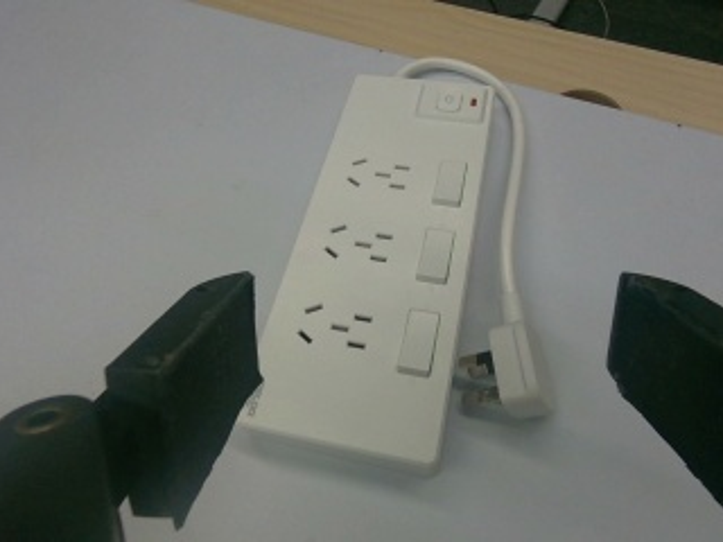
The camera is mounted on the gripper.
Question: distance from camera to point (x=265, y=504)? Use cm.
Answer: 20.7 cm.

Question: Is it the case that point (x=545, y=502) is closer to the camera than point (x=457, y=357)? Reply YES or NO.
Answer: YES.

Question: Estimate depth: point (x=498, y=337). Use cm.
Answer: 19.9 cm.

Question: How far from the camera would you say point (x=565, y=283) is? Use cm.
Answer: 24.0 cm.

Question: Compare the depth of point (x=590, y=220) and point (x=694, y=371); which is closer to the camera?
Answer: Point (x=694, y=371).

